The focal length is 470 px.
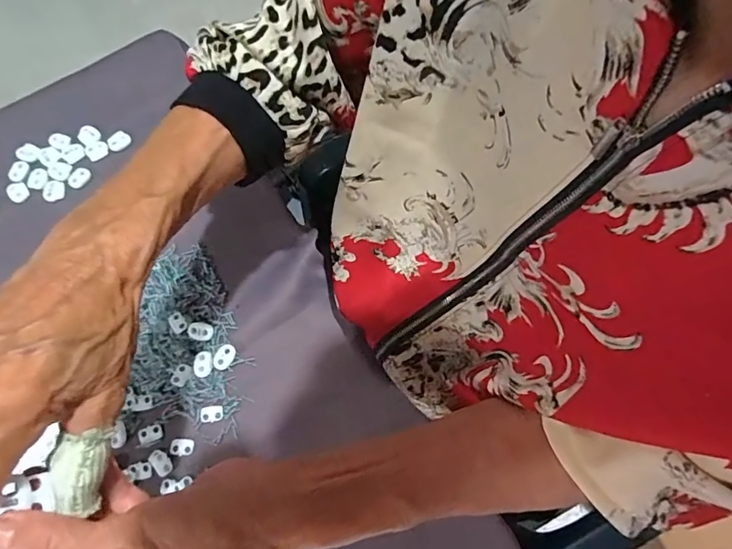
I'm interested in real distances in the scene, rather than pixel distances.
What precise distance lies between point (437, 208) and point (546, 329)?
0.11m

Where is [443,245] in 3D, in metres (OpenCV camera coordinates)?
(0.056, -0.021, 0.347)

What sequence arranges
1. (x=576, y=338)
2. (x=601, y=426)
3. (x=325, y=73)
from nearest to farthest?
(x=601, y=426)
(x=576, y=338)
(x=325, y=73)

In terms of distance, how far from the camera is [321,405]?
407mm

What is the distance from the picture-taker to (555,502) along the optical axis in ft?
0.91

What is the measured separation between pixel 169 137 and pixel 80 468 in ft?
0.57

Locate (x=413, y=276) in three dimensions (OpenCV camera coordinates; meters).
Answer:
(0.037, 0.002, 0.365)

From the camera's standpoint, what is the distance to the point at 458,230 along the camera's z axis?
33.2 cm

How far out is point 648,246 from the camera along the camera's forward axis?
203 mm

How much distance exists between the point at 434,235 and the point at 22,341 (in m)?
0.25

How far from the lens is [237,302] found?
16.77 inches

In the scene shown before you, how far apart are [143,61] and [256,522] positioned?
1.653 ft

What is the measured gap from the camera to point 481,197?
300 mm

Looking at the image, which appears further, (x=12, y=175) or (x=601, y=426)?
(x=12, y=175)

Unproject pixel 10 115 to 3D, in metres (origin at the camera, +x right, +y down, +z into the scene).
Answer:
(-0.370, -0.165, 0.490)

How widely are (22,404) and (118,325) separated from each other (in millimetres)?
49

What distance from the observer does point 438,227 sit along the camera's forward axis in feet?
1.12

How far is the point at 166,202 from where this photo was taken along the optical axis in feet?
0.79

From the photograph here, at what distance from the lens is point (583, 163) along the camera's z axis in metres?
0.23

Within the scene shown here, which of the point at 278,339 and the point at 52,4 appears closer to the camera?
the point at 278,339

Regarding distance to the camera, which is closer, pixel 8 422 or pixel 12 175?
pixel 8 422

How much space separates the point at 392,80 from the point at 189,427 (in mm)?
310

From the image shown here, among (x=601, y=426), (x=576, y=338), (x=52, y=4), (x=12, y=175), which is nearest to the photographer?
(x=601, y=426)
